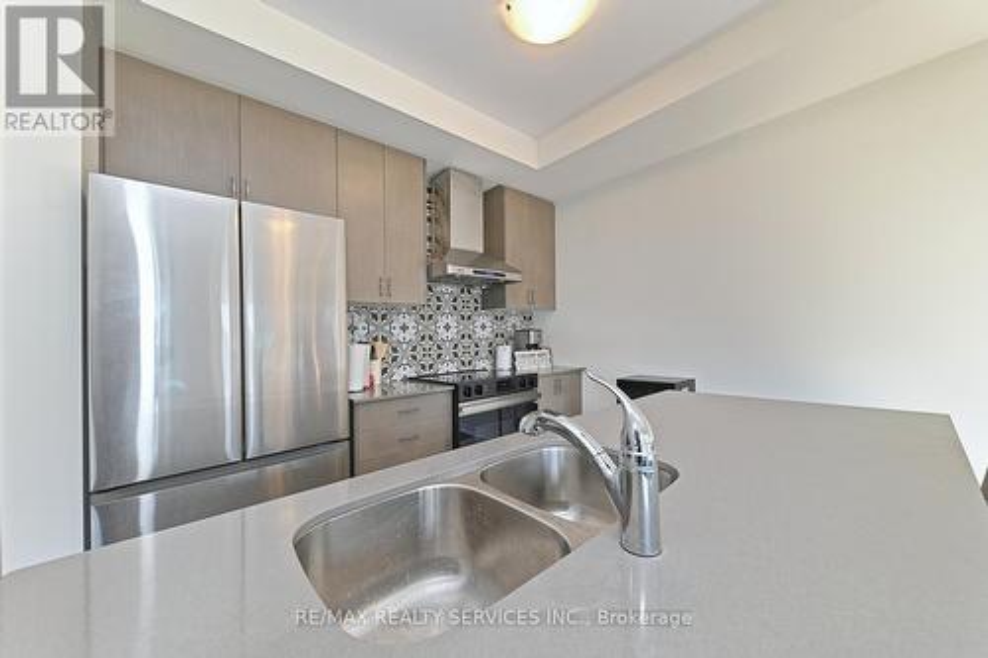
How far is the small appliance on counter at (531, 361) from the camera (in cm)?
358.4
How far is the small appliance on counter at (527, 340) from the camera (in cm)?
380.3
